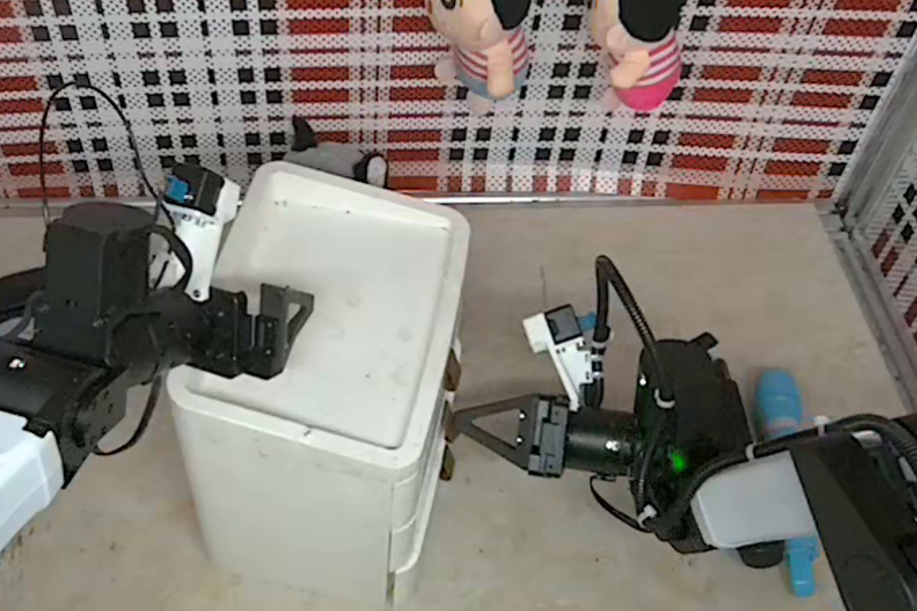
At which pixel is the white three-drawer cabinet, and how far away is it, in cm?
(324, 472), 73.3 cm
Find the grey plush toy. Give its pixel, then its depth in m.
(366, 164), 0.974 m
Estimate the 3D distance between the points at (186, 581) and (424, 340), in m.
0.339
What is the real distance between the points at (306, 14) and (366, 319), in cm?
42.5
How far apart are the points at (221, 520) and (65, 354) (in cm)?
30.5
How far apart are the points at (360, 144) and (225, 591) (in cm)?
58.0
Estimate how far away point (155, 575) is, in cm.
92.9
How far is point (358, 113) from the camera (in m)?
1.202
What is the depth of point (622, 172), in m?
1.268
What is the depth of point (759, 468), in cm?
67.1
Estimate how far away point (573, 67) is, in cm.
115.0
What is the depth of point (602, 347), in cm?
87.6
